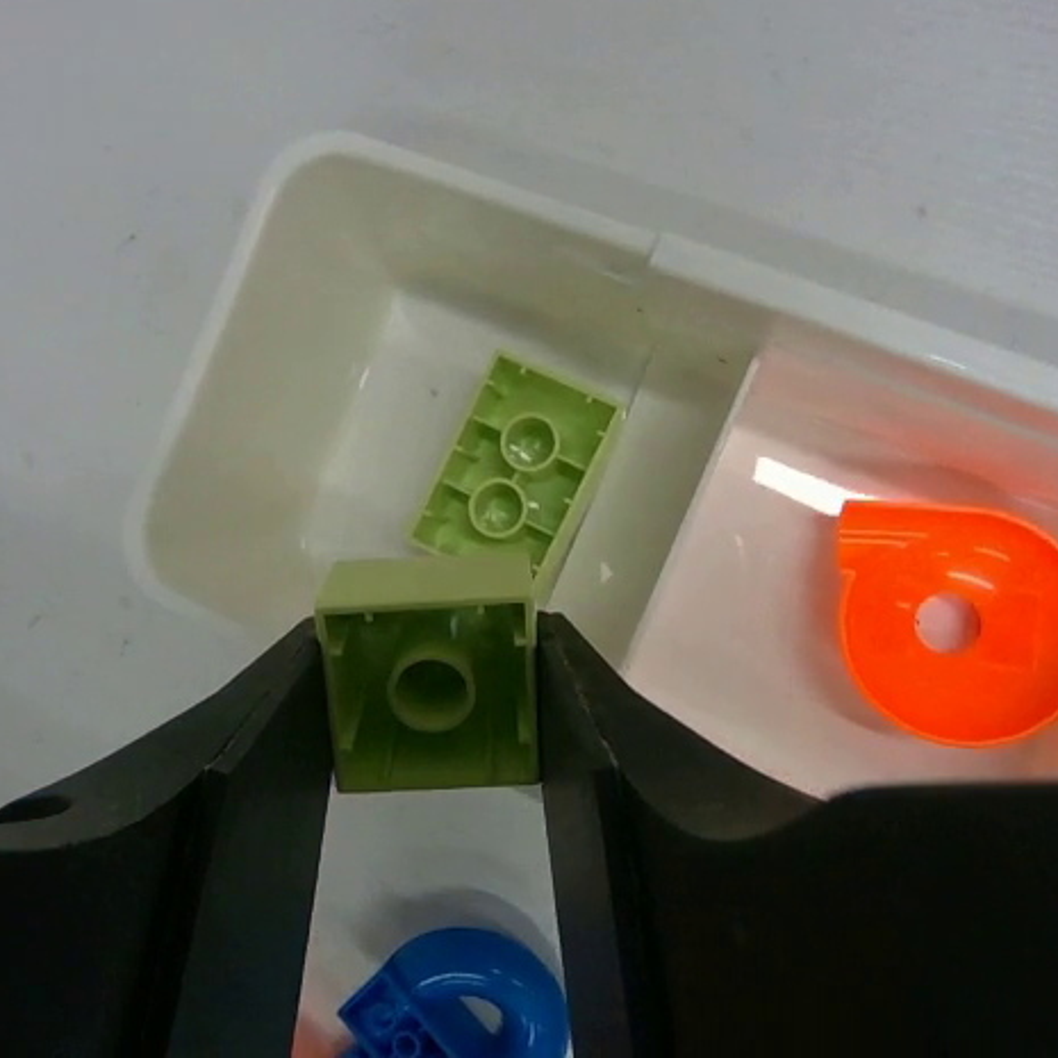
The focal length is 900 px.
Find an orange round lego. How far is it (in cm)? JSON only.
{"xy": [963, 620], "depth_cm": 17.8}
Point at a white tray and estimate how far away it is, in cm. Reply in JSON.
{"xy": [226, 399], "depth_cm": 18.5}
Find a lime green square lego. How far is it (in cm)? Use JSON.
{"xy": [431, 699], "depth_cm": 14.3}
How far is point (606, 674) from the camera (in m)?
0.112
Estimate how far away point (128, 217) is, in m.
0.250
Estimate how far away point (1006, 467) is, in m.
0.174
